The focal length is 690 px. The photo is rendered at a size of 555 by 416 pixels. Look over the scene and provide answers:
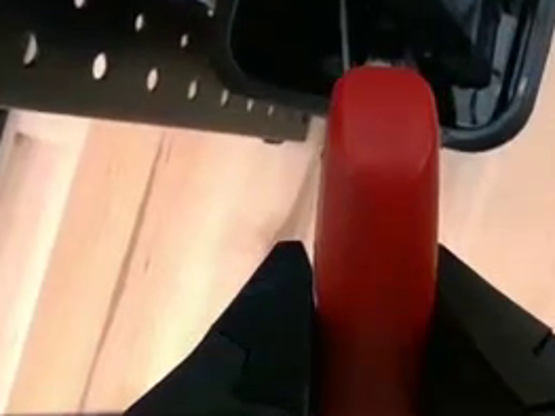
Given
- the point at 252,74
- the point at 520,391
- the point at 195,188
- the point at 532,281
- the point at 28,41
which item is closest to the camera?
the point at 520,391

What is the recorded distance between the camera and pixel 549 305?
33.5 centimetres

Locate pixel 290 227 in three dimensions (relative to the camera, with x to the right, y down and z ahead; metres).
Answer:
(0.007, 0.010, 0.365)

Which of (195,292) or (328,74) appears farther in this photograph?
(195,292)

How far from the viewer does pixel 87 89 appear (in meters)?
0.151

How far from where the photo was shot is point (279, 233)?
36.7 cm

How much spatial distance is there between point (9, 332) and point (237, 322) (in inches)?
14.62

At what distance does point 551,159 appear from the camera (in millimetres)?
330

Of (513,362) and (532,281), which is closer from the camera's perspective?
(513,362)

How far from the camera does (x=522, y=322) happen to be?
7.6cm

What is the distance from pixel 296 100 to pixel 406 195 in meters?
0.107

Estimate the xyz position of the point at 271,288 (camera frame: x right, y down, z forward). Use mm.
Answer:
(-1, 10, 86)

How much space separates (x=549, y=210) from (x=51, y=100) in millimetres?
264

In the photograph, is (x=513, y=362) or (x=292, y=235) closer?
(x=513, y=362)

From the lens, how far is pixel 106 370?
397 millimetres

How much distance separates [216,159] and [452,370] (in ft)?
0.995

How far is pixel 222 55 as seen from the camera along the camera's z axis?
0.595ft

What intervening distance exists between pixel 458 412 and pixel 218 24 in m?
0.132

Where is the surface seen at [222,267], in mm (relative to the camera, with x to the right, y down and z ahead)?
(-29, 32, 376)

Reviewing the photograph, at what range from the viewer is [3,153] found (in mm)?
405

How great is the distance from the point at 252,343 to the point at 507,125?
0.110 m

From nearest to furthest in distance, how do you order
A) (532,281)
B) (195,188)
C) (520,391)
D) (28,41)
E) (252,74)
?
(520,391), (28,41), (252,74), (532,281), (195,188)

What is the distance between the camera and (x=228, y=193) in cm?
37.2
